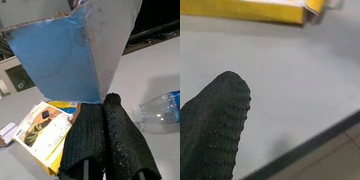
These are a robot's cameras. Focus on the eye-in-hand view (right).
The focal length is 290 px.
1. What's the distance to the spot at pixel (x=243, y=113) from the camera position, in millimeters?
I'd say 97 mm.
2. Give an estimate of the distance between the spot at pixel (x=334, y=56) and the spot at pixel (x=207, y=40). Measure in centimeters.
The distance is about 12.1 cm.
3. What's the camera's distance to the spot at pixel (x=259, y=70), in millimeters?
243 mm or so.
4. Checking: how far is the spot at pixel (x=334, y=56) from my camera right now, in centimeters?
About 24.8 cm from the camera.
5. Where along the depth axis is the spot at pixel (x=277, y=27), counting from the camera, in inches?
The depth is 11.3 in.
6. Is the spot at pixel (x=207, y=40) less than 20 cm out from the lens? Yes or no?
No
